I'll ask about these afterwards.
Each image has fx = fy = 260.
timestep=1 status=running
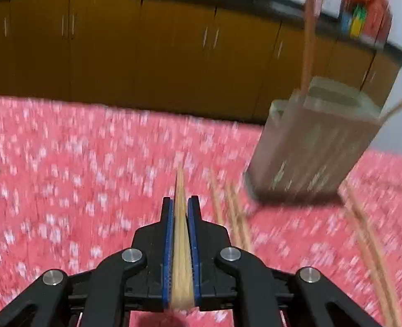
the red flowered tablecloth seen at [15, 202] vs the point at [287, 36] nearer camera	The red flowered tablecloth seen at [15, 202]
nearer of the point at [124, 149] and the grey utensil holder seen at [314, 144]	The grey utensil holder seen at [314, 144]
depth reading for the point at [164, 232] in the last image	9.1 cm
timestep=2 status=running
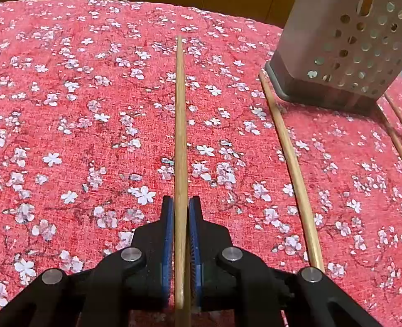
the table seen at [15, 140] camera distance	12.8 cm
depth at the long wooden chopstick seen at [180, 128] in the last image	15.9 cm
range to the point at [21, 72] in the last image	16.1 cm
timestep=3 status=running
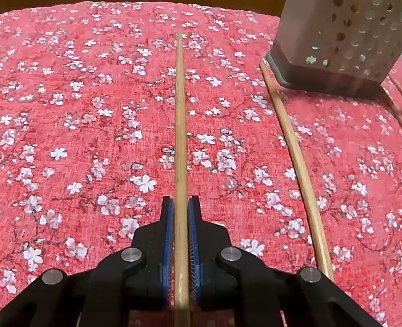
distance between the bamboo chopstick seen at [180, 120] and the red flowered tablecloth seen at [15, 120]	12.0 cm
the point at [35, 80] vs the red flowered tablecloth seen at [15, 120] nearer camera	The red flowered tablecloth seen at [15, 120]
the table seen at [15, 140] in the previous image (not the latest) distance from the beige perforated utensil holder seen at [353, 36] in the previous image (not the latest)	25.4 cm
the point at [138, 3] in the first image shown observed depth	105.3 cm
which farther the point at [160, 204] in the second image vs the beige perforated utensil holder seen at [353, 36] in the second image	The beige perforated utensil holder seen at [353, 36] in the second image
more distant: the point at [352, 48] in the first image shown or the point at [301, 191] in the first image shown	The point at [352, 48] in the first image shown
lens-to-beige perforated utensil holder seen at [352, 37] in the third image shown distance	16.8 cm
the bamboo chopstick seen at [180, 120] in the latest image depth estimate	16.3 cm
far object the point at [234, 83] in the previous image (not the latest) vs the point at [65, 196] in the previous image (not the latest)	The point at [234, 83] in the previous image (not the latest)
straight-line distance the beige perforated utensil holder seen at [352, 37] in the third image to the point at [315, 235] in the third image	16.0 cm
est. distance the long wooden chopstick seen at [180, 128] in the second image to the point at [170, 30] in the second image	13.9 cm
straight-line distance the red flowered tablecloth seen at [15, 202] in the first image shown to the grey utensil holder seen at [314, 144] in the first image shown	32.4 cm
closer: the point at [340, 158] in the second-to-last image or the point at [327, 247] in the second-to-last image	The point at [327, 247] in the second-to-last image
